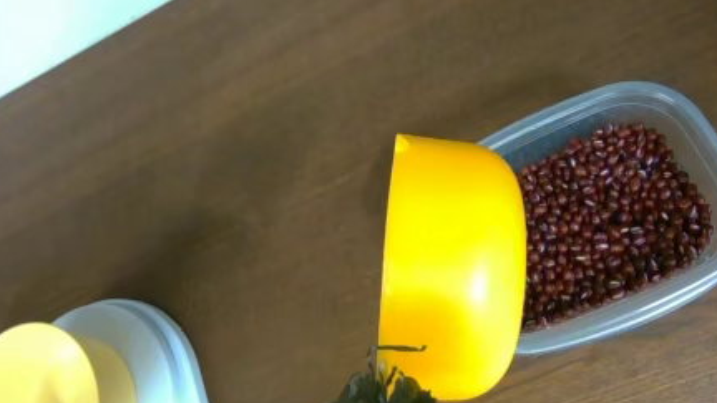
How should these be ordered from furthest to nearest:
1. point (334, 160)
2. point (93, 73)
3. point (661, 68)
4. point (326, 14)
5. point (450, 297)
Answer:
point (93, 73), point (326, 14), point (334, 160), point (661, 68), point (450, 297)

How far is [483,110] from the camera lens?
387mm

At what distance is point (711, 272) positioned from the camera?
0.249 meters

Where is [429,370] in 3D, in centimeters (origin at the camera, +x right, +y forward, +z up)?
(1.6, 11.7, -3.7)

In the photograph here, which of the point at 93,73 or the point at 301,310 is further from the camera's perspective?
the point at 93,73

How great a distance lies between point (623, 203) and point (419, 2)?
231 mm

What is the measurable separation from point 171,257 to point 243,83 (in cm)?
15.7

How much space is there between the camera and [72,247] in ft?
1.575

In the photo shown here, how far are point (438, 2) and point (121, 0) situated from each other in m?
0.292

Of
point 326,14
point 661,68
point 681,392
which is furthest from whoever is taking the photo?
point 326,14

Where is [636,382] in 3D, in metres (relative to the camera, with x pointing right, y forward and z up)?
(0.166, 0.310, -0.108)

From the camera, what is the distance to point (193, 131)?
469mm

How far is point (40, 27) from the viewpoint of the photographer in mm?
503

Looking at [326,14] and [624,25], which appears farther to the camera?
[326,14]

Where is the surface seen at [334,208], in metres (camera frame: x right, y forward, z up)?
(-0.017, 0.407, -0.005)

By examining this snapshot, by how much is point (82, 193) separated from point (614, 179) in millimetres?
438

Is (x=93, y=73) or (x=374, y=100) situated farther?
(x=93, y=73)

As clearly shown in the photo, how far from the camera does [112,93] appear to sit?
0.512 meters

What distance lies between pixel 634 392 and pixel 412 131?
0.742 ft

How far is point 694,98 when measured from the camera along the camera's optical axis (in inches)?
13.38

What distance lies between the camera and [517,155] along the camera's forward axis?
0.311 meters

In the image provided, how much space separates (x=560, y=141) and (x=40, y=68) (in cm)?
49.9

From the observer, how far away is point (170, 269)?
44.0 cm
